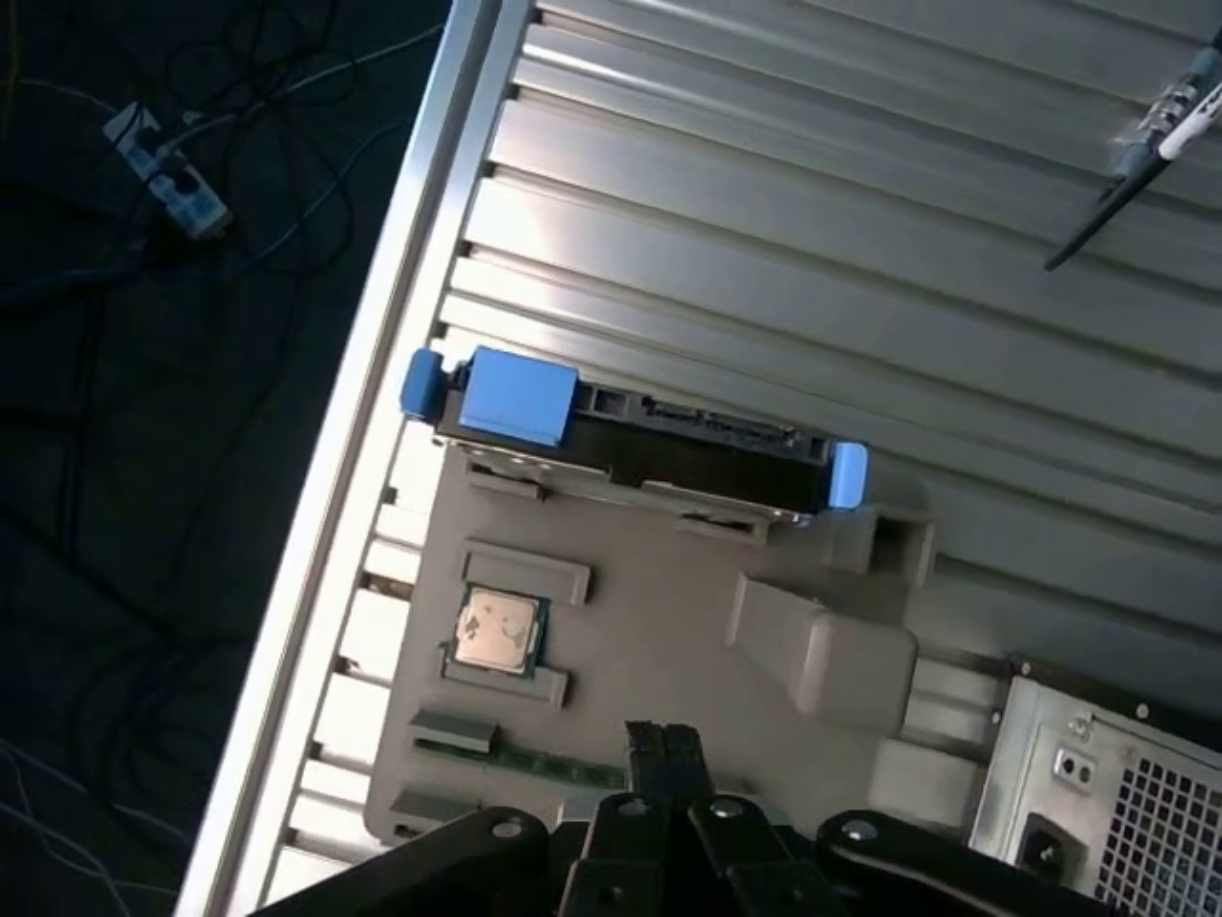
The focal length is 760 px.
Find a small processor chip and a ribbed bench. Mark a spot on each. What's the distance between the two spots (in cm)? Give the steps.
Small processor chip: at (501, 633), depth ≈ 32.5 cm
Ribbed bench: at (802, 213), depth ≈ 35.3 cm
Offset across the image ≈ 23.5 cm
Depth offset = 35.3 - 32.5 = 2.8 cm
Total distance = sqrt(offset across the image^2 + depth offset^2) = sqrt(23.5^2 + 2.8^2) = 23.7 cm
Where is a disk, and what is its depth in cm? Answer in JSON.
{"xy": [650, 436], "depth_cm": 19.2}
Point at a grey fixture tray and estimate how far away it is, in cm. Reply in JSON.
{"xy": [631, 554], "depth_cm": 33.6}
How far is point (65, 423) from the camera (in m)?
1.122
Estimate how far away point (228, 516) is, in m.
1.130
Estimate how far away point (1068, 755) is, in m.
0.308
